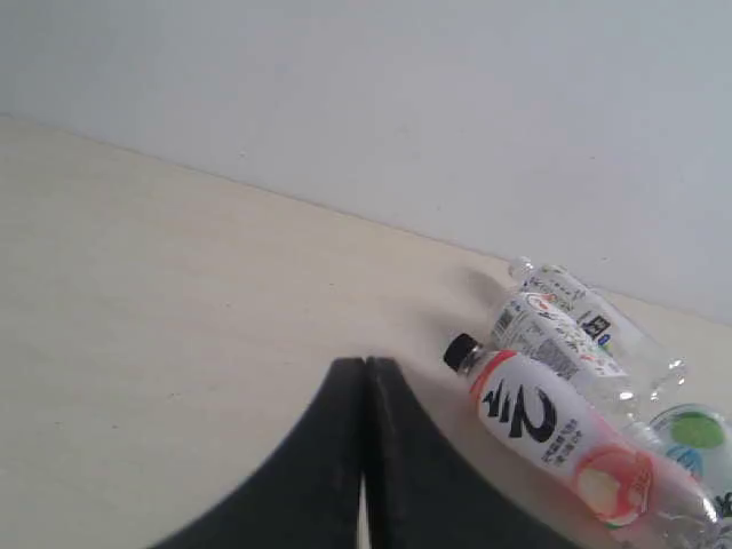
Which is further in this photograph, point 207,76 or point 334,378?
point 207,76

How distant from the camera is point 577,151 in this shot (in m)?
0.685

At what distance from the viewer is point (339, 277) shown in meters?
0.570

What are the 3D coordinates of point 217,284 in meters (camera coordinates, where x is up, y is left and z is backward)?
(-0.031, 0.126, -0.488)

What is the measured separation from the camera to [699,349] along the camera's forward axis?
0.731 m

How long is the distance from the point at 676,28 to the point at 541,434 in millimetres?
482

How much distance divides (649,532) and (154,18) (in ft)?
2.019

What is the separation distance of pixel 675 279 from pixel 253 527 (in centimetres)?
85.5

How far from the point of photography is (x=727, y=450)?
0.423m

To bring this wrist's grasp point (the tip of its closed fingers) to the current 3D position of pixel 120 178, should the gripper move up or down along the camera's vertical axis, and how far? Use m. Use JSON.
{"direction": "up", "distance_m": 0.104}

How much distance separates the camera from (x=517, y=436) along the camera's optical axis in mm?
407

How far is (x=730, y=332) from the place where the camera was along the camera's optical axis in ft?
2.696

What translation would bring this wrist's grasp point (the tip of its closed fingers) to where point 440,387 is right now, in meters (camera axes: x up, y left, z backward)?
(-0.084, -0.063, -0.355)

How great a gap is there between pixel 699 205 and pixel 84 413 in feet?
2.404

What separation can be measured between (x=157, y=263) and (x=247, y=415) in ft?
0.575

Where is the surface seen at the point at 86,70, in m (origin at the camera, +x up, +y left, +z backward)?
(0.189, 0.293, -0.602)

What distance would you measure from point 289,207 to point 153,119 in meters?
0.178

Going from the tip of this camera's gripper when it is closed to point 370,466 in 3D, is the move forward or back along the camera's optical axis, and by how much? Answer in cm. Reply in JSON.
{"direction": "back", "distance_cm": 2.0}

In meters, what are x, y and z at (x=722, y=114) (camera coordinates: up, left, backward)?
(0.158, -0.423, -0.672)

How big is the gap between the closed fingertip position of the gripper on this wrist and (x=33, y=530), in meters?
0.241

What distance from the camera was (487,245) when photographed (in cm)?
74.5

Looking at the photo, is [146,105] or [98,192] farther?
[146,105]

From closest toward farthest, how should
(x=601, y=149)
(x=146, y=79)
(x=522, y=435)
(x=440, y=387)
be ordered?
(x=522, y=435) → (x=440, y=387) → (x=146, y=79) → (x=601, y=149)

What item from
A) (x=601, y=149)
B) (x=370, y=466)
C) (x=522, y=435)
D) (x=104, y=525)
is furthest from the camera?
(x=601, y=149)

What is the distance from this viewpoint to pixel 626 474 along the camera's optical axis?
0.375m

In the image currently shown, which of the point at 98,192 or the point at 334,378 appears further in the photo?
the point at 98,192

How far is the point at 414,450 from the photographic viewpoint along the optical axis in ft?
0.265
